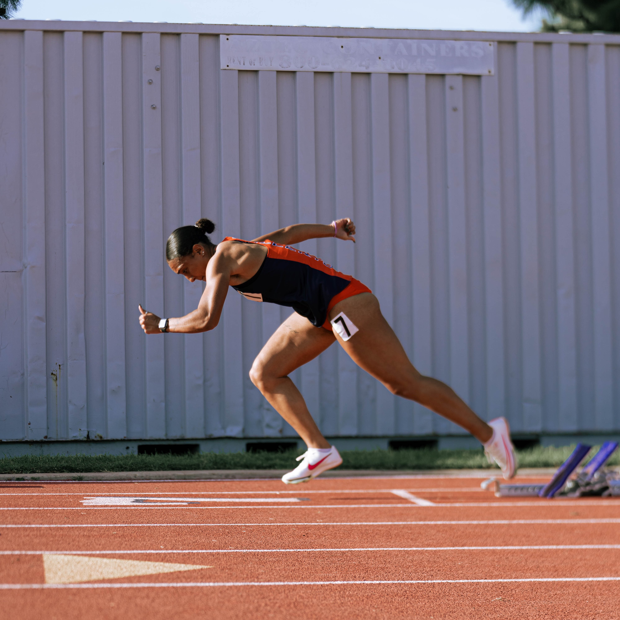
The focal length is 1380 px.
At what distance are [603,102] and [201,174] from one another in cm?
492

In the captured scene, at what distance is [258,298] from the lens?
312 inches

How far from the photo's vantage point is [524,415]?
50.3 ft

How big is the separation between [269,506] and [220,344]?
469cm

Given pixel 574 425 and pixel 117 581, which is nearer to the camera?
pixel 117 581

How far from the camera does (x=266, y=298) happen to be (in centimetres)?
789

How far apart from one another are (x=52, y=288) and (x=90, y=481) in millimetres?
3206

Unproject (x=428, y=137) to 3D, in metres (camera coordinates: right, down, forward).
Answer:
(1.33, -1.94, 15.44)

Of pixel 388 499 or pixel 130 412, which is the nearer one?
pixel 388 499

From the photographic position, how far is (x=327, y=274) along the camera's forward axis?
7879mm

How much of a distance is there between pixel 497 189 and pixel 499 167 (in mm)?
276

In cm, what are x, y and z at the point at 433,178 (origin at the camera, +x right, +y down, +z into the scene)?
(138, -147, 1541)

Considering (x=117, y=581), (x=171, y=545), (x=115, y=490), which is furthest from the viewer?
(x=115, y=490)

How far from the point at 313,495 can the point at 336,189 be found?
480 centimetres

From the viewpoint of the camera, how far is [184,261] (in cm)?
764

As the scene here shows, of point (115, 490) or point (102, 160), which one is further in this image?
point (102, 160)

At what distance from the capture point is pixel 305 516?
9234 millimetres

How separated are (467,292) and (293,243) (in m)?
7.12

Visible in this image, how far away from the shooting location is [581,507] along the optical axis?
10.8m

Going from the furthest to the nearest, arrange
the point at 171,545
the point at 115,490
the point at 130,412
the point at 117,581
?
the point at 130,412 → the point at 115,490 → the point at 171,545 → the point at 117,581

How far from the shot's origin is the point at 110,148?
46.9 ft

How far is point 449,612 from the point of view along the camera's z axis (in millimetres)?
5602

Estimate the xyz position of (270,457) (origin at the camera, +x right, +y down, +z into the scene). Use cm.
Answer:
(-38, 143, 1335)
